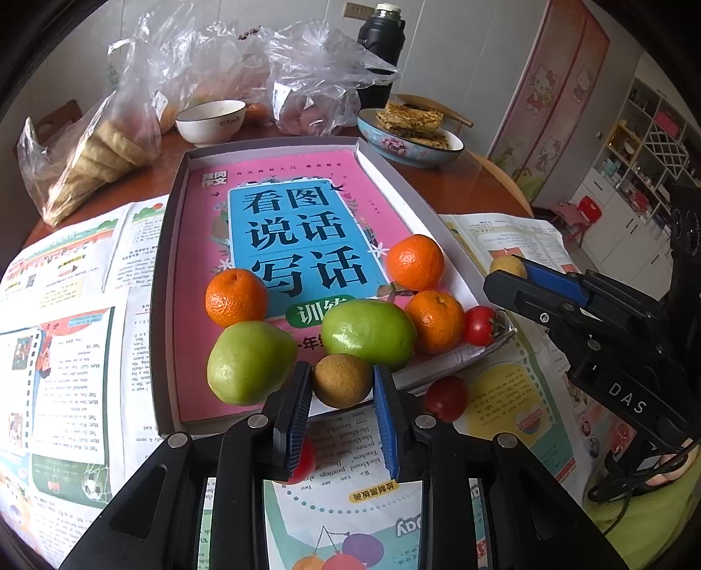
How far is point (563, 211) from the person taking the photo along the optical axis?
1.898 m

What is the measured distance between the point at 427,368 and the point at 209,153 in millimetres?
320

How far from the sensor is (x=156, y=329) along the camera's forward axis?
0.422 ft

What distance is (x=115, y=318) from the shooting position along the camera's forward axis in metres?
0.158

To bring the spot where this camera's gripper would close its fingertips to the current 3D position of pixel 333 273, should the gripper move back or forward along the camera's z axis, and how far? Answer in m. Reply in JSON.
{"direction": "forward", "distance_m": 0.075}

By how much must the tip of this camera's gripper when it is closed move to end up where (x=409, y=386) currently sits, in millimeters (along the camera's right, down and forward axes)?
(35, 12, 8)

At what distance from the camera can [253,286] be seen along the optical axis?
153 millimetres

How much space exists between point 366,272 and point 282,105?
316 millimetres

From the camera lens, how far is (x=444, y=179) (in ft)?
1.227

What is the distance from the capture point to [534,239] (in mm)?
332

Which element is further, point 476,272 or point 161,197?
point 161,197

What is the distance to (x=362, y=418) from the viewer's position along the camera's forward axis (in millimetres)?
155

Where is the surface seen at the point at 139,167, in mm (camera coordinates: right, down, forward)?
(-305, -196, 279)

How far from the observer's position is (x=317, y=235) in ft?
0.741

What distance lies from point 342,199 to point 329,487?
0.831 feet

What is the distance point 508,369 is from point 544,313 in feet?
0.352

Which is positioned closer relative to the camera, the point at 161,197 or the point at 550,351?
the point at 550,351

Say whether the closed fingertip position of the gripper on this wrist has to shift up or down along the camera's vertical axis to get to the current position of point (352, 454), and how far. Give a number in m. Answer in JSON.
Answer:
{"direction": "down", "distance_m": 0.056}

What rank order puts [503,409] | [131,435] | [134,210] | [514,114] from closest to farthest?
[131,435] < [503,409] < [134,210] < [514,114]

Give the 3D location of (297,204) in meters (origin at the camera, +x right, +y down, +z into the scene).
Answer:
(-0.047, -0.093, 0.250)

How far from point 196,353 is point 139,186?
280 mm

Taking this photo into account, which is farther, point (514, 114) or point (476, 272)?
point (514, 114)

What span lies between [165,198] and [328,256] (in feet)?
0.705

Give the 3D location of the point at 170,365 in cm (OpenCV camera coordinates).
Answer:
(-10.6, 4.0, 13.6)

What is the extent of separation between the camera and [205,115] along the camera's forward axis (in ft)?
1.086

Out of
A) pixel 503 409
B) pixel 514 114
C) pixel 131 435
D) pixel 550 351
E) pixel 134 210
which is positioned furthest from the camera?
pixel 514 114

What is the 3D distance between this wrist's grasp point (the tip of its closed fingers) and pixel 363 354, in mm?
13
